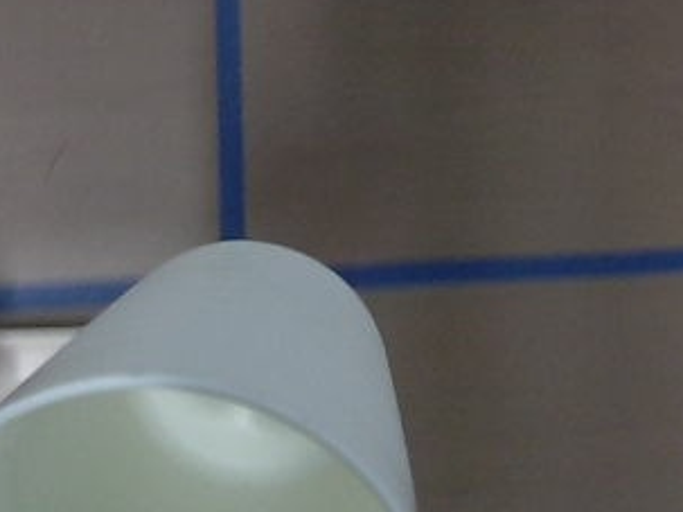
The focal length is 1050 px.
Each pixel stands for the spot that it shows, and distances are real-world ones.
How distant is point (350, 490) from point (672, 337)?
11.24 inches

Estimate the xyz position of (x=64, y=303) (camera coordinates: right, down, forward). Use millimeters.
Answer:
(-110, 19, 417)

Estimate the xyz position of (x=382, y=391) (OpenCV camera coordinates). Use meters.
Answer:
(0.007, 0.023, 0.178)

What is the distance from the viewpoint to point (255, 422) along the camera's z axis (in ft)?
0.724

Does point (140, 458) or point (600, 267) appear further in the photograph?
point (600, 267)

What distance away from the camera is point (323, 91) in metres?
0.425

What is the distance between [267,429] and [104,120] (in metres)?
0.227

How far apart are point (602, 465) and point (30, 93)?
0.284 m

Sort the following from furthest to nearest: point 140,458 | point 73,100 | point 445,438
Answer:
point 445,438 > point 73,100 > point 140,458

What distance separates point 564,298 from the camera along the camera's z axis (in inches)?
17.53

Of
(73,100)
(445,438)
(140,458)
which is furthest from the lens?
(445,438)

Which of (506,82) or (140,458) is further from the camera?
(506,82)

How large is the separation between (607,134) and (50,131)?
230mm

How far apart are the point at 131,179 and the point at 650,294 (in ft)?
0.735

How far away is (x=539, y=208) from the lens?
1.446ft

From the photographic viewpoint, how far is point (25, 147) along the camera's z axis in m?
0.411

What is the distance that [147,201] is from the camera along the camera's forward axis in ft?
1.374

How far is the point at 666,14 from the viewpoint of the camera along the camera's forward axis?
442 millimetres

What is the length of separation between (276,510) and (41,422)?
5.1cm

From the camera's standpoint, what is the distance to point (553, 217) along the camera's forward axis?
0.442 meters

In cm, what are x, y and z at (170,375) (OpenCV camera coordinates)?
(-2.2, 1.6, 13.8)

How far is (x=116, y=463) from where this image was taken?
0.207 m

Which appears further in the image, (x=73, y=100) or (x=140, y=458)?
(x=73, y=100)
